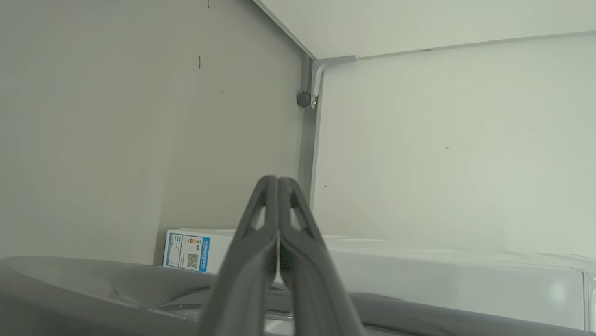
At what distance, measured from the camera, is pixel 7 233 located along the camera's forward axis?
16.21 inches

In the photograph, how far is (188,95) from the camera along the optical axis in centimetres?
74.0

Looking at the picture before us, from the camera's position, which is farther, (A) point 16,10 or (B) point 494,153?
(B) point 494,153

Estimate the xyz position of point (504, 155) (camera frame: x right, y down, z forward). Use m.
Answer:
(0.551, -0.034, 0.908)

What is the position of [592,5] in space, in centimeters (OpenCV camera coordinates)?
(67.9, -37.3, 75.3)

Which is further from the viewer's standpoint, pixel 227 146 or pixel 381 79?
pixel 381 79

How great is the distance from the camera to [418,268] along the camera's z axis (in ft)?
1.59

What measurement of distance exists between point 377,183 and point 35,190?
85.2 centimetres

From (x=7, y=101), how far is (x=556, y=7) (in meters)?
1.09

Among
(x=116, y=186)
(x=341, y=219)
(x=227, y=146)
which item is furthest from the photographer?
(x=341, y=219)

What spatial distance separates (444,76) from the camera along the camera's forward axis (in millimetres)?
1009

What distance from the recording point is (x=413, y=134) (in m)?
1.02

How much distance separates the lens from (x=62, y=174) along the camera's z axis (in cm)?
48.0

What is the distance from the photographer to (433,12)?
83.5 centimetres

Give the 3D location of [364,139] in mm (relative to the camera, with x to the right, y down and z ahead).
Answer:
(213, -91, 1084)

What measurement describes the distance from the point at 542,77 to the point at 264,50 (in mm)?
791

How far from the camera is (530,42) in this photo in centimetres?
91.1

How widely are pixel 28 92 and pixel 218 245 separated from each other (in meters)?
0.38

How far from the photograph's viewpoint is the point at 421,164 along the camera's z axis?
99.9cm

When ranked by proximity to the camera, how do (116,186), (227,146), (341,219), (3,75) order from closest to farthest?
(3,75) < (116,186) < (227,146) < (341,219)

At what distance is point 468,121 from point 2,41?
3.404 ft

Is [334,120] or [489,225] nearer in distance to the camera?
[489,225]

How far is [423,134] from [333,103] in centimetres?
30.6
